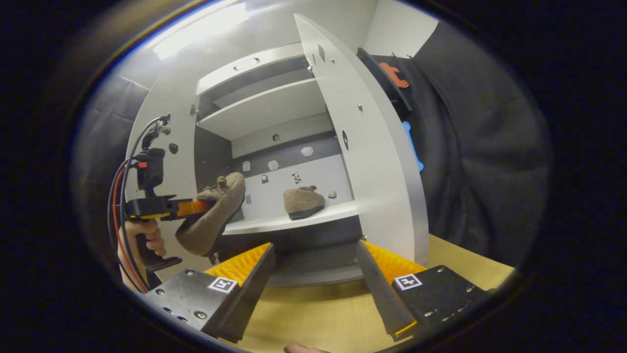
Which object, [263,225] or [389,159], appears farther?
[263,225]

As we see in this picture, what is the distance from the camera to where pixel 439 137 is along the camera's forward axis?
2.107ft

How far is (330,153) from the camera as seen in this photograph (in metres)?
0.641

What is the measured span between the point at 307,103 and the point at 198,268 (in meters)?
0.739

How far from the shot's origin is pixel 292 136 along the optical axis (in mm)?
667

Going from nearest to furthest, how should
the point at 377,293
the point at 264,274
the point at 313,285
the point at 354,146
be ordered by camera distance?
the point at 377,293, the point at 264,274, the point at 354,146, the point at 313,285

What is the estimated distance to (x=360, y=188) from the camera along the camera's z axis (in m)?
0.269

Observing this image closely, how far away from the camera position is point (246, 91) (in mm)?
545

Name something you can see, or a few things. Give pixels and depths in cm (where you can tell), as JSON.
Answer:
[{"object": "shelf", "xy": [288, 223], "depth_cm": 36.2}, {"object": "table", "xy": [323, 318]}]

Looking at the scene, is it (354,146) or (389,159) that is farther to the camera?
(354,146)

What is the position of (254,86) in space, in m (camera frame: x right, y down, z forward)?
(-0.258, -0.463, 0.528)

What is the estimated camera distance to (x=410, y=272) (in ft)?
0.244

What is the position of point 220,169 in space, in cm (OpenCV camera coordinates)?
(-39.4, -5.1, 57.4)

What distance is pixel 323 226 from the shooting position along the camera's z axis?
59.2 centimetres

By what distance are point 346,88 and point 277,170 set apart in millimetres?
548

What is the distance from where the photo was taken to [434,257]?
0.400 meters

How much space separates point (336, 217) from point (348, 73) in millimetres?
316

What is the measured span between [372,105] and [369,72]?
1.73 inches
